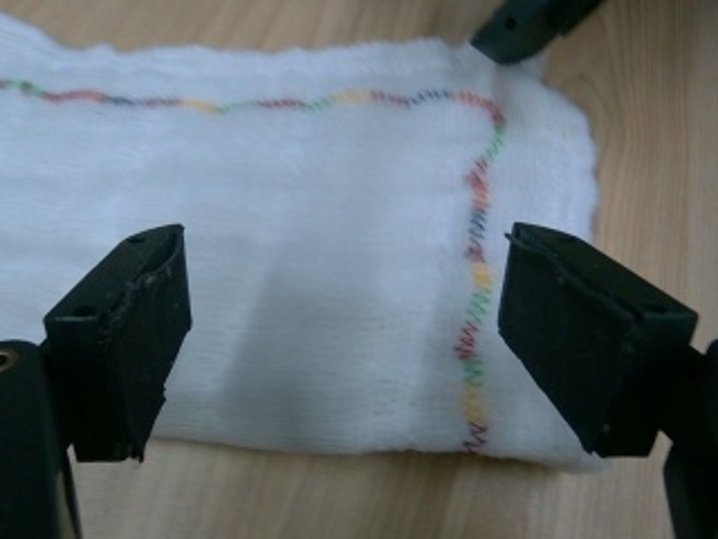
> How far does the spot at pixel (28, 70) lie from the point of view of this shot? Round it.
7 inches.
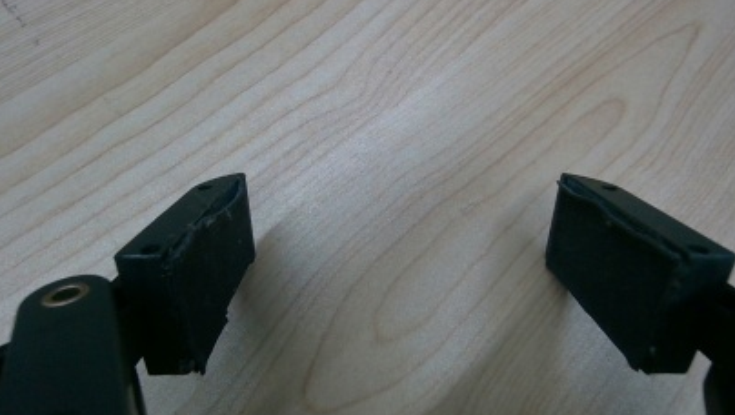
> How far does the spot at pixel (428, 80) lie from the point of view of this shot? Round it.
5 inches.
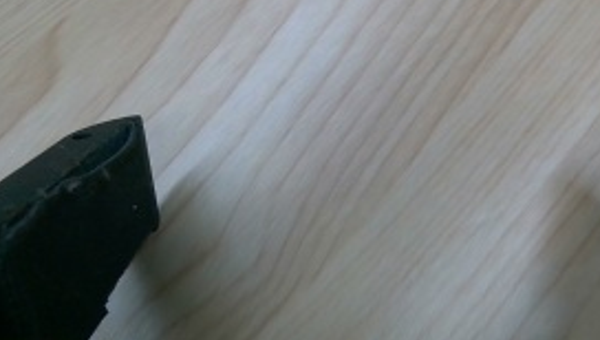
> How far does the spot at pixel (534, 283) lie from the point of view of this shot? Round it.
3 inches.
